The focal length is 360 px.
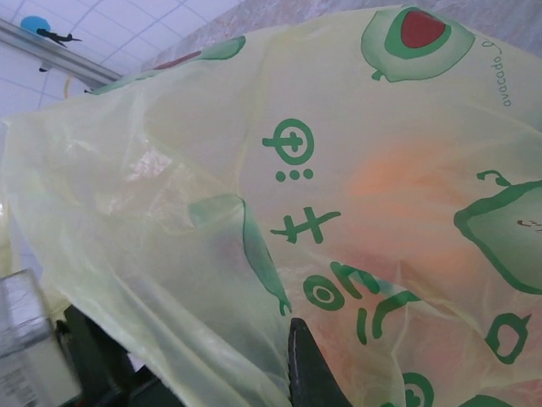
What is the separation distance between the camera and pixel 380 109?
20.2 centimetres

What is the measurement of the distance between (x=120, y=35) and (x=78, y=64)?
0.527ft

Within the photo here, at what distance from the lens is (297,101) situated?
0.21m

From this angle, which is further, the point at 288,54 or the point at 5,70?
the point at 5,70

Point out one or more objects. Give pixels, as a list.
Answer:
- bag wall (395,184)
- film (258,262)

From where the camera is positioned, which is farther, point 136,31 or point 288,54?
point 136,31

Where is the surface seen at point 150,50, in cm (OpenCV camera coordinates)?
(-22.7, -28.8, 67.7)

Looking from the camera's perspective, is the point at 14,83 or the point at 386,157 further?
the point at 14,83

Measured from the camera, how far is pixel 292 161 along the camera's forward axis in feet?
0.68

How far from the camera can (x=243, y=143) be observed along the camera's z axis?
0.674 feet

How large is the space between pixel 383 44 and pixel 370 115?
0.04 meters

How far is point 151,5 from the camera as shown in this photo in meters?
0.55

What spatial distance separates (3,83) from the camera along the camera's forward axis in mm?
672

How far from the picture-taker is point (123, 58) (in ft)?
2.37

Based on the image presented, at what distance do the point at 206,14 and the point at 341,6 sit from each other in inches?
11.17

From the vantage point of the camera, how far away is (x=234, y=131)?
20.5cm

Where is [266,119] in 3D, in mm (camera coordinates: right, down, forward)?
(-2, -49, 207)

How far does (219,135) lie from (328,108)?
64 mm
